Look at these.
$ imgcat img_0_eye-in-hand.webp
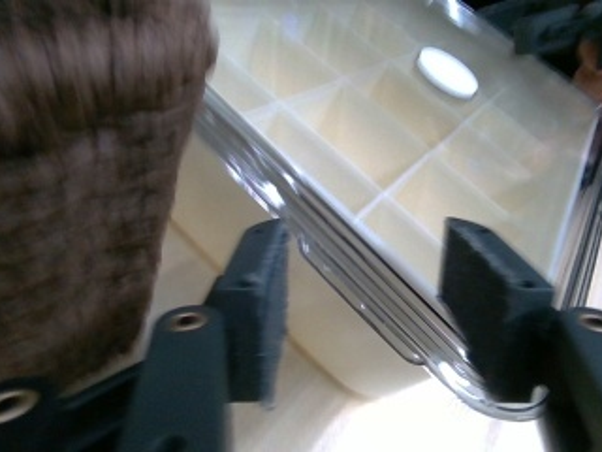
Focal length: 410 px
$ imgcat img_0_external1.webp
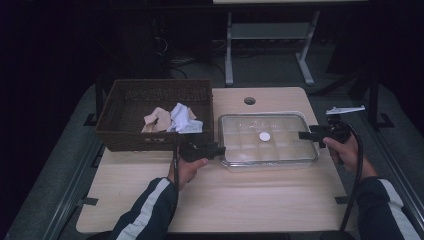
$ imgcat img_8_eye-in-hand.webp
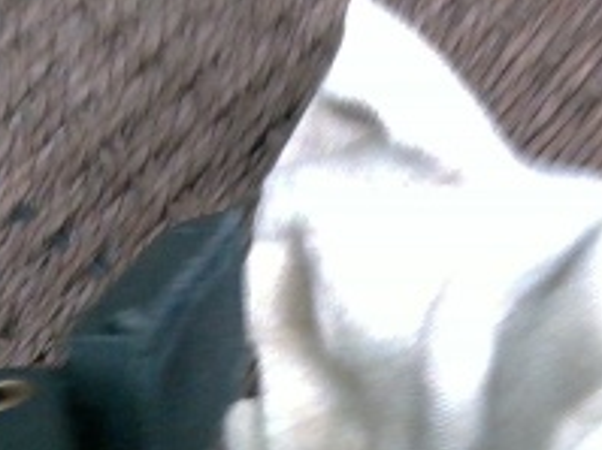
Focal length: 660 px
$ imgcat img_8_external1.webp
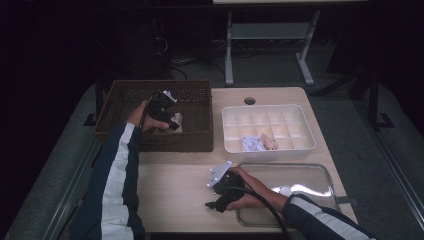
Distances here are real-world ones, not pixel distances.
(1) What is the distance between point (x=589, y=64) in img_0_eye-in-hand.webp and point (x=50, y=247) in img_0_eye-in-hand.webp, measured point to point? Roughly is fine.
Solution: 363 mm
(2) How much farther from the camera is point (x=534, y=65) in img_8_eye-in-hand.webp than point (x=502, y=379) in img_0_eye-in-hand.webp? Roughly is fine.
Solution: 75 mm
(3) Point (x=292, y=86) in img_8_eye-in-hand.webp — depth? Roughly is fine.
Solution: 157 mm
